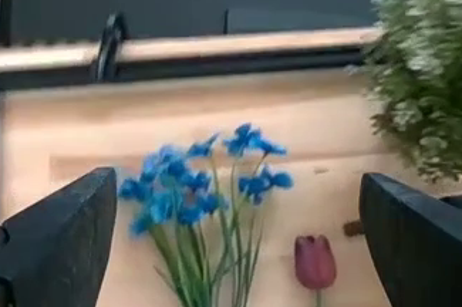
gripper opening for the dark red tulip at [316, 262] = 3.5 centimeters.
the green stem at [319, 294] distance to camera = 41.9 centimeters.
